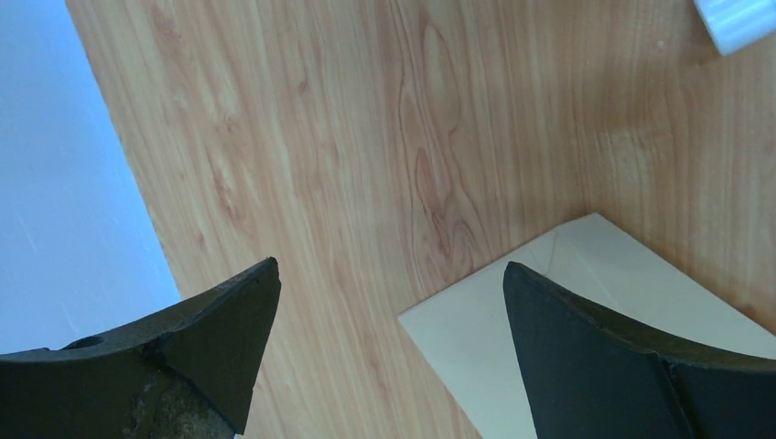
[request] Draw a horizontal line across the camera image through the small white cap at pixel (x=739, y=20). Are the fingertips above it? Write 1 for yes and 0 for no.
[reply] 0
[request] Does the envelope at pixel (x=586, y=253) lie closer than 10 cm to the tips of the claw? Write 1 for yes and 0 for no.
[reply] 1
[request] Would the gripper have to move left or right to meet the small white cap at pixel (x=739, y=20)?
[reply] right
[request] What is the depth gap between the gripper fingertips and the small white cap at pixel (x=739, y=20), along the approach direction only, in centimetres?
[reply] 1.9
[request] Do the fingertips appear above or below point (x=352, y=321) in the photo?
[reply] above
